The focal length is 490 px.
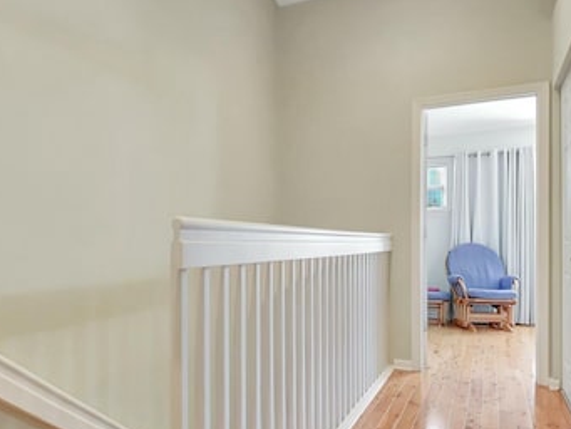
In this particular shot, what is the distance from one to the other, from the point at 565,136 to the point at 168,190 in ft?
8.04

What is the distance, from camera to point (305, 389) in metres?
1.92

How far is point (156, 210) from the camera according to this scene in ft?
8.14

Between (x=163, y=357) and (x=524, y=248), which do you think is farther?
(x=524, y=248)

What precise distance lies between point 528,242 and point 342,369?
5.13 metres

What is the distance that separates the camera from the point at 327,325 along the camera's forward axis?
2.23 meters

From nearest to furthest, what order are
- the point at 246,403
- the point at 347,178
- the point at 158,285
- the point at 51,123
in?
the point at 246,403 → the point at 51,123 → the point at 158,285 → the point at 347,178

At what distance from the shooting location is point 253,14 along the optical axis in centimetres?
388

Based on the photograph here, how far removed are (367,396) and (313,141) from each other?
2089 millimetres

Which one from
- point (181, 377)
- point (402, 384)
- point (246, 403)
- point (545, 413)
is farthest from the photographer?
point (402, 384)

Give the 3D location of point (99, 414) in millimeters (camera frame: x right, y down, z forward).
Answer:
(-745, 800, 1838)

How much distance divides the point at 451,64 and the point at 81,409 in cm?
338

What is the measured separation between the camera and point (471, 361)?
423 centimetres

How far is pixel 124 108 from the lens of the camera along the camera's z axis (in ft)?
7.53

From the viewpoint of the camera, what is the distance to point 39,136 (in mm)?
1777

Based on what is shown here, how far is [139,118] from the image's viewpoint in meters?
2.41

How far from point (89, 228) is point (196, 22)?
1625 mm

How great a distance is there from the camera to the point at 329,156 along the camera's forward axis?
4128 mm

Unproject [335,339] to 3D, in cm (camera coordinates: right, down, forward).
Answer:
(23, 60, 237)

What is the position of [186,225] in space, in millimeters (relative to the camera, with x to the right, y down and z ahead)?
(-228, 27, 1106)

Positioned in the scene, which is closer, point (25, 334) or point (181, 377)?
point (181, 377)

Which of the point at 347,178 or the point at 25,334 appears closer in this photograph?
the point at 25,334

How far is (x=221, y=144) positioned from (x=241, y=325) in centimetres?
208
